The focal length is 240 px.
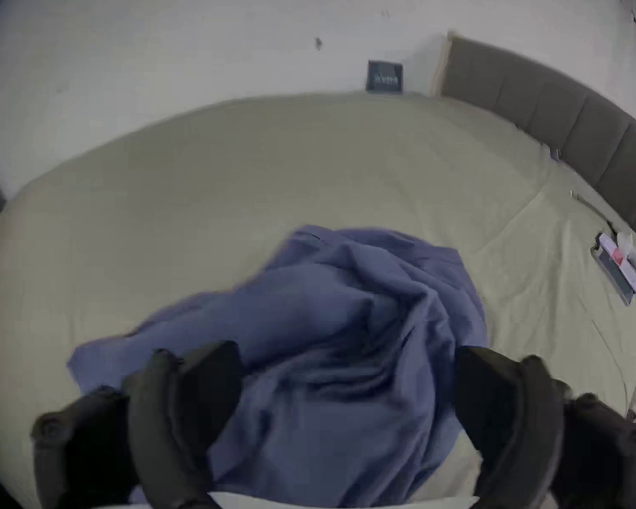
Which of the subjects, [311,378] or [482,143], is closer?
[311,378]

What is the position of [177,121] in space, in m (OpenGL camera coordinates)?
(-0.444, 0.393, -0.584)

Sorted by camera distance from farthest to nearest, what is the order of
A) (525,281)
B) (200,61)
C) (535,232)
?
(200,61) → (535,232) → (525,281)

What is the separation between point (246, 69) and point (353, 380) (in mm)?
912

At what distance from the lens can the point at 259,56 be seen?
2.034ft

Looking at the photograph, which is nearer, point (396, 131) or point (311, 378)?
point (311, 378)

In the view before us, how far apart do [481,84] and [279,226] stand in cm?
97.2

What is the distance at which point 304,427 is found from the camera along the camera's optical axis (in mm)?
129

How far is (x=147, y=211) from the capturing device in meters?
0.292

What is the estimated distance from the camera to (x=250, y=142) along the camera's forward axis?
423 mm

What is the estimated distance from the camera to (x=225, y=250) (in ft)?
0.811

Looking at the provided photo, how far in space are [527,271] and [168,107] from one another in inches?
41.00

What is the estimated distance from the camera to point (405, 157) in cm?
38.5

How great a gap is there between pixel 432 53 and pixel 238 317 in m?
1.240

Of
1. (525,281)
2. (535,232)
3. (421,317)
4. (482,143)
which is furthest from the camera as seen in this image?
(482,143)

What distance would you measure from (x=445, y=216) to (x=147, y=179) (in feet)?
1.614

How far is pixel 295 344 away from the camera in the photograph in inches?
6.14

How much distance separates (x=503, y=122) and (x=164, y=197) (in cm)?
97.2

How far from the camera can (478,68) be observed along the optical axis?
595 mm

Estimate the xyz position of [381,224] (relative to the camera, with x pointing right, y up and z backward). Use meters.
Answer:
(0.075, 0.035, -0.273)

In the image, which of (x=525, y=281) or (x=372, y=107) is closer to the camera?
(x=525, y=281)

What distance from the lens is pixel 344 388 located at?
0.466 feet

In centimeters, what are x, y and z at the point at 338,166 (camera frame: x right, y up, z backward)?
(3.0, 13.7, -35.7)
